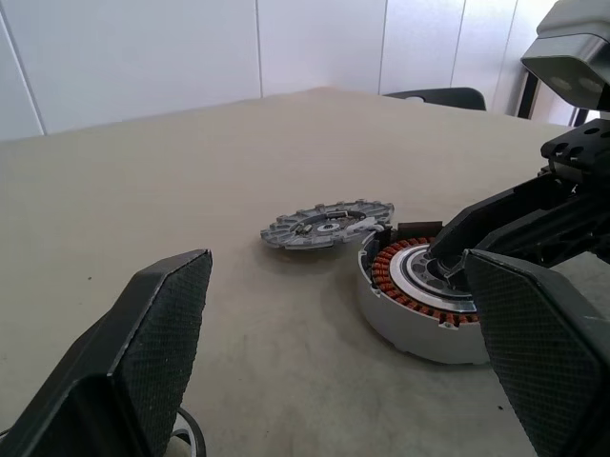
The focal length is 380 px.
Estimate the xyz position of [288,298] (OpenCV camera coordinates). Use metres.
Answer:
(-0.010, 0.038, 0.207)

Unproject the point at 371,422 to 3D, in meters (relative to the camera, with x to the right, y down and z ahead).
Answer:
(0.025, 0.073, 0.140)

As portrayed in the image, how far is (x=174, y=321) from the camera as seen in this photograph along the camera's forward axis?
0.078 meters

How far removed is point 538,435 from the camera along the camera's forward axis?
0.235 ft

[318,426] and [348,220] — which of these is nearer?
[318,426]

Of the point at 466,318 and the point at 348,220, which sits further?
the point at 348,220

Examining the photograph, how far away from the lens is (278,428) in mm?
138

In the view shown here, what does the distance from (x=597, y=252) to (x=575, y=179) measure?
3.7 centimetres

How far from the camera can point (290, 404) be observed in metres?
0.148

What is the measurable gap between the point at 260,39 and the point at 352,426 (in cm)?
76.4

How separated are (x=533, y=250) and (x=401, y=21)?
0.935 meters

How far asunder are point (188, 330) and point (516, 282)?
73 millimetres

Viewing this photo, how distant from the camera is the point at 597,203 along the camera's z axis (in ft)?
0.535

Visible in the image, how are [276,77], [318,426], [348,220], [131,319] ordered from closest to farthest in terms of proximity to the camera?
[131,319]
[318,426]
[348,220]
[276,77]

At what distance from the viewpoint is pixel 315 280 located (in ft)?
0.725

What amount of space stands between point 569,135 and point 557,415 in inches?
6.49

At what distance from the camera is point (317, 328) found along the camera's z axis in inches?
7.33

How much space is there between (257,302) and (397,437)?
98mm

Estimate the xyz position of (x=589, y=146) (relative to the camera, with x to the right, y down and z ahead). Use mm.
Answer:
(129, -39, 167)

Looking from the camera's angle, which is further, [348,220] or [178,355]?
[348,220]

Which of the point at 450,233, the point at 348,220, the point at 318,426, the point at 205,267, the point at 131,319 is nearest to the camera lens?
the point at 131,319

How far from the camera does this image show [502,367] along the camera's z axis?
0.085 meters

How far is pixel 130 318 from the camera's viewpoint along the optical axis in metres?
0.065
